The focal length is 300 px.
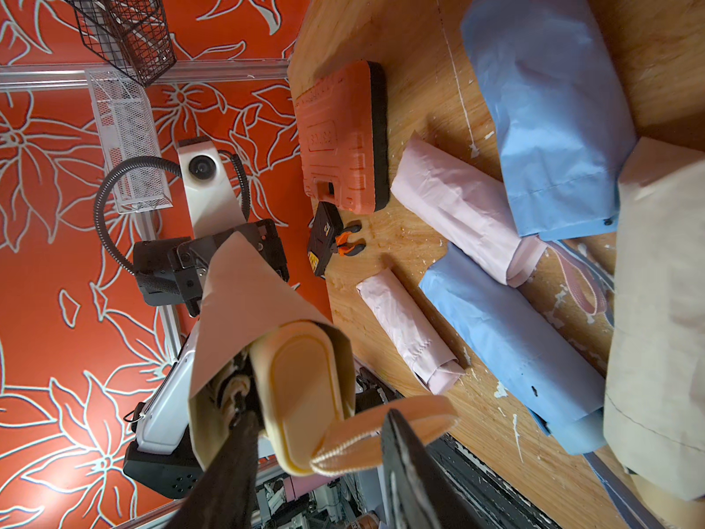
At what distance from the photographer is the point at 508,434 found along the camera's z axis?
0.347 m

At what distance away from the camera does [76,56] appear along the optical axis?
563 mm

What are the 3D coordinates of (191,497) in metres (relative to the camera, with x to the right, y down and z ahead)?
(-0.034, 0.046, 0.061)

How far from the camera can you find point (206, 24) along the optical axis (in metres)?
0.590

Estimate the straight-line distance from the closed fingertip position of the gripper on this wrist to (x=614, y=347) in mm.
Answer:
183

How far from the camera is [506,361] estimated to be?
258mm

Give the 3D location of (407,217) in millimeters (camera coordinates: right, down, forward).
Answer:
(76, -62, 429)

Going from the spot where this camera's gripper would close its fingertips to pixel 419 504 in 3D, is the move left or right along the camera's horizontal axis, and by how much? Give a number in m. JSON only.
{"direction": "right", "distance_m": 0.025}

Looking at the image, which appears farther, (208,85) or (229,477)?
(208,85)

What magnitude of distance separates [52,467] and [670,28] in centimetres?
113.5

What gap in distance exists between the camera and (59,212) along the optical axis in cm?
61.2

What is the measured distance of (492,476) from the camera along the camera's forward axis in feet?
1.267

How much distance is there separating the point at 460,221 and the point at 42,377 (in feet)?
3.021

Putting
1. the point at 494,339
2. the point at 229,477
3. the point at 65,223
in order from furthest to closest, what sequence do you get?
the point at 65,223 → the point at 494,339 → the point at 229,477

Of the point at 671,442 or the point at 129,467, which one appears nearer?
the point at 671,442

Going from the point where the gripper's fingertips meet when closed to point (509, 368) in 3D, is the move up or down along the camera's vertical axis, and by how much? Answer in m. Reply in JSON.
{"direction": "down", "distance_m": 0.030}

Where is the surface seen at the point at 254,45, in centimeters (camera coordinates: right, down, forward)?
(-24.5, -50.4, 69.7)

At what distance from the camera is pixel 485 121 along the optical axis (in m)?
0.285

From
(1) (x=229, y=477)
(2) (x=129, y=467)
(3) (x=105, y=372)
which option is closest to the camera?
(1) (x=229, y=477)

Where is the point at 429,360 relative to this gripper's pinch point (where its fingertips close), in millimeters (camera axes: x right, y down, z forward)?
(103, 62, 285)

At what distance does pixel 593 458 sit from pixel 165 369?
0.823 meters

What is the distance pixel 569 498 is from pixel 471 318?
0.177 m

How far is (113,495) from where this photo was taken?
68.9cm

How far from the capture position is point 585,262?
0.230 meters

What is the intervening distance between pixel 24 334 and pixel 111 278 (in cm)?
20.7

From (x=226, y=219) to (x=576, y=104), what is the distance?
0.902 feet

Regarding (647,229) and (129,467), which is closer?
(647,229)
